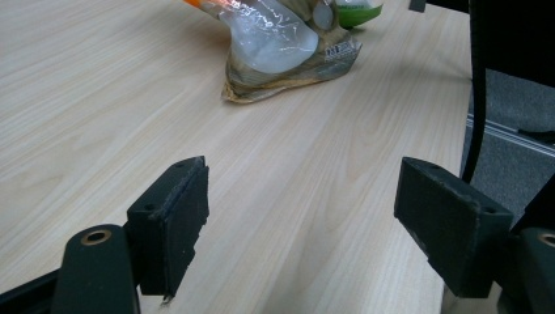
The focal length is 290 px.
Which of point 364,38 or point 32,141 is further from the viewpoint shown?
point 364,38

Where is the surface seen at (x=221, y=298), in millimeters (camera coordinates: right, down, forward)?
(-29, 73, 146)

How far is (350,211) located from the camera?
0.18m

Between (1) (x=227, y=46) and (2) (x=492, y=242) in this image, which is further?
(1) (x=227, y=46)

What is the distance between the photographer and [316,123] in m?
0.23

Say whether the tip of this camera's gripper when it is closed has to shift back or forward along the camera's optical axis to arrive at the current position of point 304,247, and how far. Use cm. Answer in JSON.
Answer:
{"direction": "forward", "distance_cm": 5.2}

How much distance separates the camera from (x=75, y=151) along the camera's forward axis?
20.0cm

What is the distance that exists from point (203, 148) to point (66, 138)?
0.333ft

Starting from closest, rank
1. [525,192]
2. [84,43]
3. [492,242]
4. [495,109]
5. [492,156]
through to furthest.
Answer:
[492,242] < [84,43] < [525,192] < [492,156] < [495,109]

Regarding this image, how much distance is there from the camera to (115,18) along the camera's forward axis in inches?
12.68

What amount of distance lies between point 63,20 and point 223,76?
207 millimetres

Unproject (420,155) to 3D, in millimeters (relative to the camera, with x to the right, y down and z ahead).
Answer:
(110, -2, 217)

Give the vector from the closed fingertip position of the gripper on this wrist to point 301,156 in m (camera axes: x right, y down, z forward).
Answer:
(0.008, -0.008, 0.096)

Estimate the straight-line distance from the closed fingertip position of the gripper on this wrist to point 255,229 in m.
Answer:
0.07

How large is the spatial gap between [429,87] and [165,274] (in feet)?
0.94

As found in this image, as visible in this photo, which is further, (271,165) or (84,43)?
(84,43)

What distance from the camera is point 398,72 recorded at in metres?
0.29

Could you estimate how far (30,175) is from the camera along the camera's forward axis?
0.607 feet

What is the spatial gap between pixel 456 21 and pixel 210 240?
1.354 ft

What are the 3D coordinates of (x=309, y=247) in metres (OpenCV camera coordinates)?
(0.019, 0.053, 0.166)

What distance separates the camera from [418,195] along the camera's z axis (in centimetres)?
9.0

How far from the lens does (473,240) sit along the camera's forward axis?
68mm

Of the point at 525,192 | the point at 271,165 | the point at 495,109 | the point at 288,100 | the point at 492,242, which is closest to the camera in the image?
the point at 492,242

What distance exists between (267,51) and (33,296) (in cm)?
21.4

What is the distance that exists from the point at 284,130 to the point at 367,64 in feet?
0.43

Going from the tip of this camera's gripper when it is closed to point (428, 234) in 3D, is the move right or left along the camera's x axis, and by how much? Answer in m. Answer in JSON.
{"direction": "right", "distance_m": 0.036}

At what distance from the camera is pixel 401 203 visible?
102 mm
